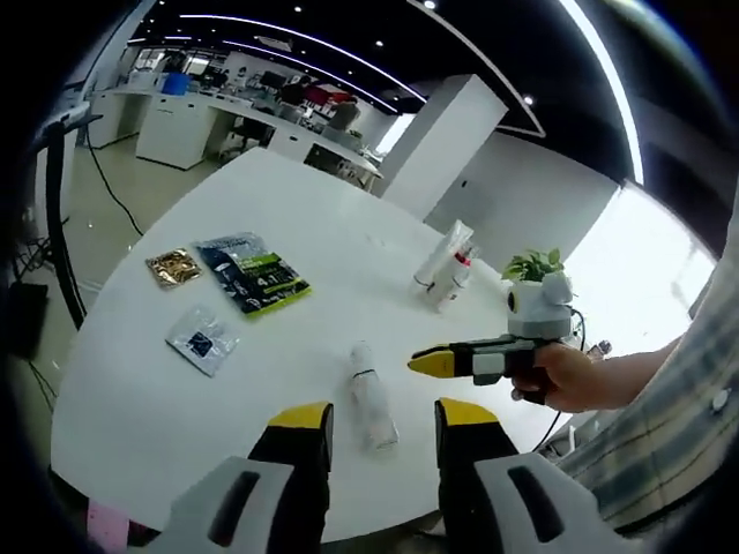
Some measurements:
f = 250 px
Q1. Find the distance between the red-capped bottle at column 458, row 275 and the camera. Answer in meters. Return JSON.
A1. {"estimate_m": 0.491}

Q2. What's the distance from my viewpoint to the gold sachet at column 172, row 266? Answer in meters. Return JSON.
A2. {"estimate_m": 0.209}

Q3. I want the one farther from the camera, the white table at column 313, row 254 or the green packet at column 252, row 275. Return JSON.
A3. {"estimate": "white table"}

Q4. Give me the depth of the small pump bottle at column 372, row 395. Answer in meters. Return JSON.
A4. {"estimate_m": 0.240}

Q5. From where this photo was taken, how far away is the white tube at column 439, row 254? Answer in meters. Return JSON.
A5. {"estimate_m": 0.480}

